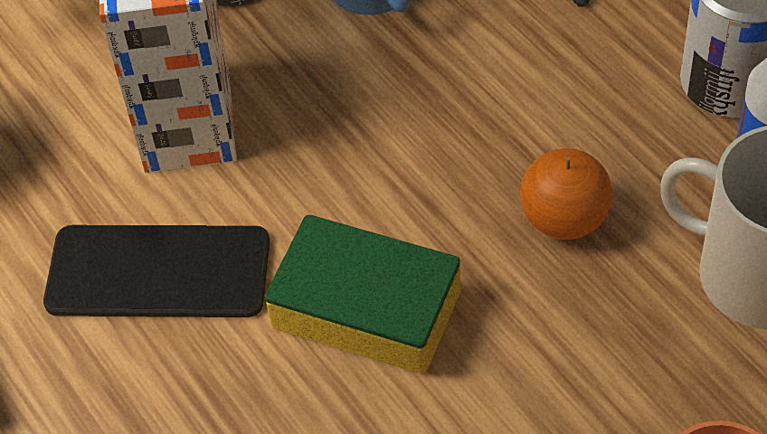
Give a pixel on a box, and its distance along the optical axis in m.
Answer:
[173, 80], 1.100 m

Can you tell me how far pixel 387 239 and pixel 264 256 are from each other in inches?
3.67

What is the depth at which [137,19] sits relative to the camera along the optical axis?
1049 millimetres

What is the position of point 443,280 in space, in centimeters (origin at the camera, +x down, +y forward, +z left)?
(4.2, 106.2, -4.0)

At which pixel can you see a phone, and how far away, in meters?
(157, 270), 1.117 meters

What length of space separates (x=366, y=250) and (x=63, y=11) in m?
0.365

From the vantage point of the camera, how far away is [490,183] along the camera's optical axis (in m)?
1.156

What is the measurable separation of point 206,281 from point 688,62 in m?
0.380

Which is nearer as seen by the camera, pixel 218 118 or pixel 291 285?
pixel 291 285

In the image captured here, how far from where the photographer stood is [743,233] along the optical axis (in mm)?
1003

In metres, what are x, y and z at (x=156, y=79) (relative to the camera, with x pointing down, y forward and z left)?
(-0.094, 1.097, 0.154)

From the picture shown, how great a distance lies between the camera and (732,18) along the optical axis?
3.588 ft

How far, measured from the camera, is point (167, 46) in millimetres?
1073

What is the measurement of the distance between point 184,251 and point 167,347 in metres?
0.074

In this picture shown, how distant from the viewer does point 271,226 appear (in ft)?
3.754

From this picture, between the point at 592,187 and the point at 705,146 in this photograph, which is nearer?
the point at 592,187

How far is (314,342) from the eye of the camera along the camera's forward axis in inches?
42.74

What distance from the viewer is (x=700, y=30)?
3.691ft
